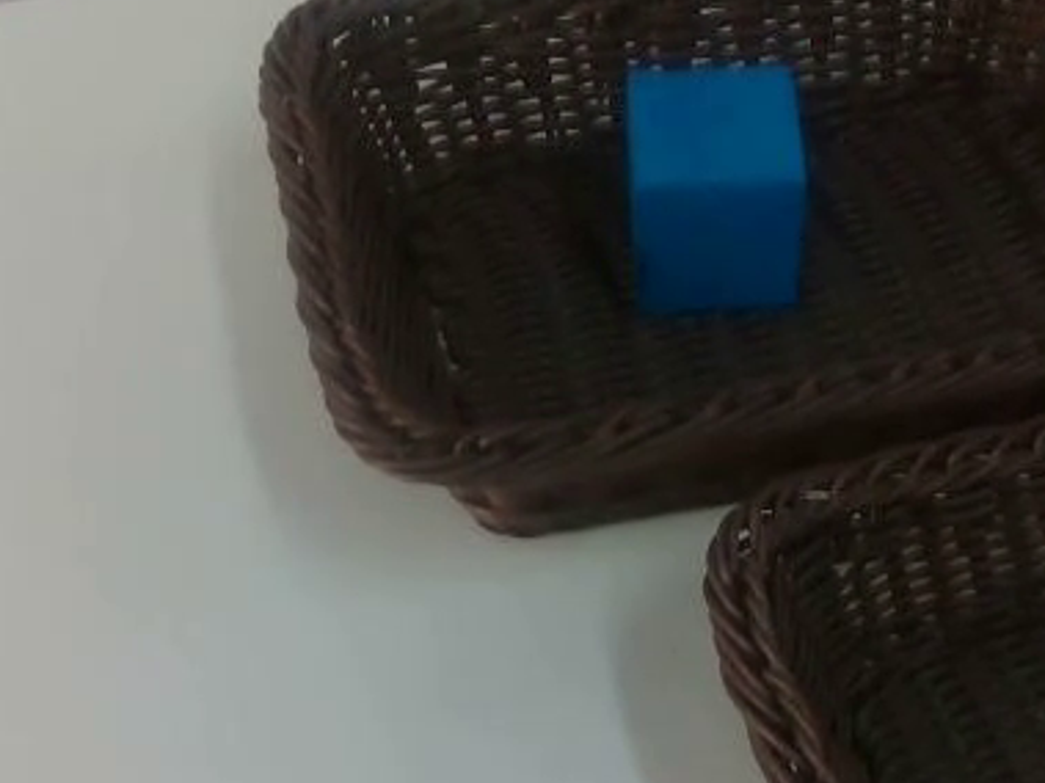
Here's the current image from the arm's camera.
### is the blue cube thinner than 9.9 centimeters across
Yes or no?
yes

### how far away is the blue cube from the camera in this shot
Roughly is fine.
48 centimeters

